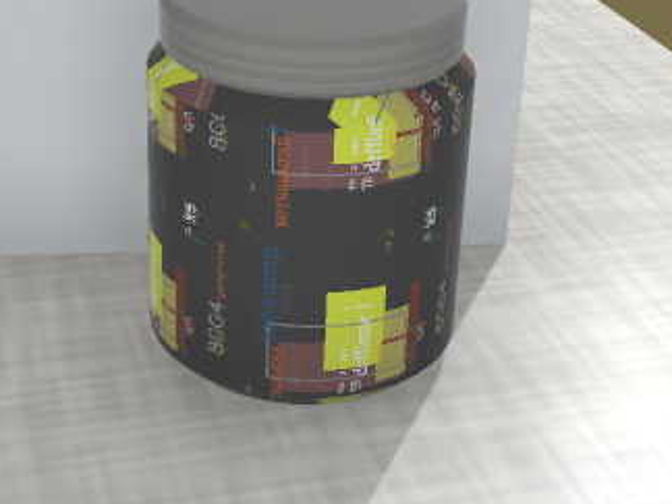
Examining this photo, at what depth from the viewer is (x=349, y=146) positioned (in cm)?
33.4

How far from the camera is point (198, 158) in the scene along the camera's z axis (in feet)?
1.129

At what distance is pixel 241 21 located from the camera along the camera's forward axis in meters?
0.333

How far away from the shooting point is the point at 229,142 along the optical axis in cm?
33.7

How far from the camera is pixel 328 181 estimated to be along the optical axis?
13.27 inches

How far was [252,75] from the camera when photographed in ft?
1.083

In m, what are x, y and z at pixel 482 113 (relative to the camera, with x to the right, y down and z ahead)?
(0.043, -0.042, 0.433)

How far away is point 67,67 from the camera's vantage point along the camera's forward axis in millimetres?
408

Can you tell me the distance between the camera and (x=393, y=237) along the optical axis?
35.1cm

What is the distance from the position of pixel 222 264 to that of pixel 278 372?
0.031 metres

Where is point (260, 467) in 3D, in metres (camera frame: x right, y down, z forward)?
(-0.018, 0.051, 0.350)

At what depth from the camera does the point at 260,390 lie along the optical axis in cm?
36.6

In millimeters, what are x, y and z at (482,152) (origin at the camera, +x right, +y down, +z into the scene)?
(44, -30, 439)
